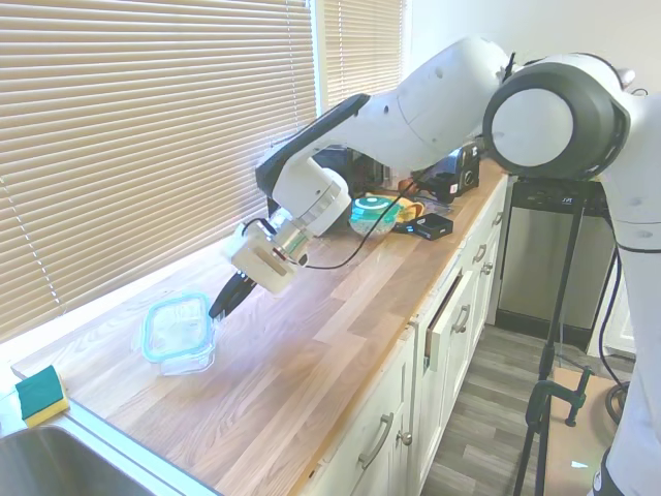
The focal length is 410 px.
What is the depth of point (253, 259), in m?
0.74
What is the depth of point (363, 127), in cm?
54.1
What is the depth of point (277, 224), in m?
0.76
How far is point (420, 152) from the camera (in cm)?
51.5
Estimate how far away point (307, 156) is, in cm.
62.2
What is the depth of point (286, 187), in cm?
66.3
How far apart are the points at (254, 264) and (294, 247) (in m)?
0.08
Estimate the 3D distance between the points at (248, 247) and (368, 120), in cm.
30.7
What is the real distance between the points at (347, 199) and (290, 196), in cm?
10.0
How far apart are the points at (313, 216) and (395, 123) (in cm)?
22.6
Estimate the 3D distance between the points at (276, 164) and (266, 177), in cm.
2.7
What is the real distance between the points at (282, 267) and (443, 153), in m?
0.42
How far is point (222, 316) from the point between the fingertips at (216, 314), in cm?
1.3
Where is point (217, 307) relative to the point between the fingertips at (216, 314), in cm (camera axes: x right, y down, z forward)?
0.4, -1.5, -0.8
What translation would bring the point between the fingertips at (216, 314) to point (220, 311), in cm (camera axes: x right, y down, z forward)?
1.2, -0.8, -1.4
